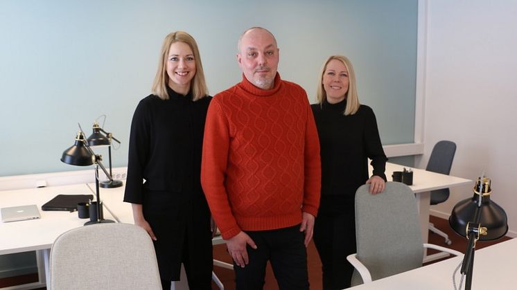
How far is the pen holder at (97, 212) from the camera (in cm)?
238.9
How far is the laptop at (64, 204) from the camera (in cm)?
276.2
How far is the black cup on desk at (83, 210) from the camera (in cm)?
250.0
